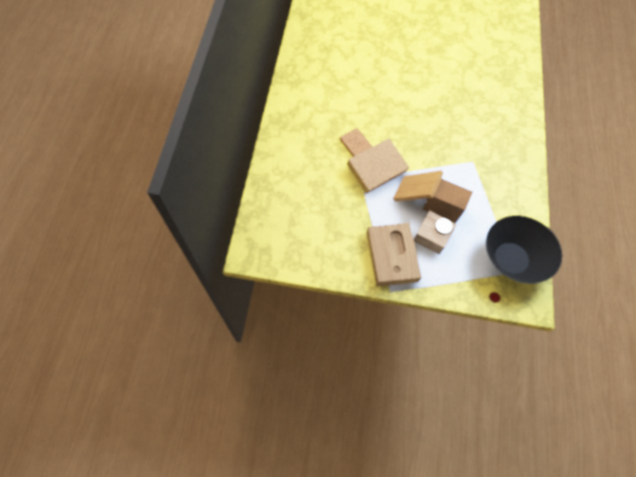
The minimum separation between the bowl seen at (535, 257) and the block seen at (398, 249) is 14.4 cm.
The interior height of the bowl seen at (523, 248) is 5.9 cm.
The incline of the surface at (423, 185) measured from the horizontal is 48°.
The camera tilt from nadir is 24°.
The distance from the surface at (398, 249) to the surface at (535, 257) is 30.5 cm.
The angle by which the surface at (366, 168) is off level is 10°.
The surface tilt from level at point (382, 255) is 0°.
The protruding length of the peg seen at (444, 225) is 1.2 cm.
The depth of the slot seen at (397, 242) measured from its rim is 1.4 cm.
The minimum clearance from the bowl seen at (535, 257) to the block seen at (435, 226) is 6.5 cm.
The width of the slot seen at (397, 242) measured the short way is 2.9 cm.
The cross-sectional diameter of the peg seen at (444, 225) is 3.3 cm.
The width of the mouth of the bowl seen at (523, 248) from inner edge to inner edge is 15.7 cm.
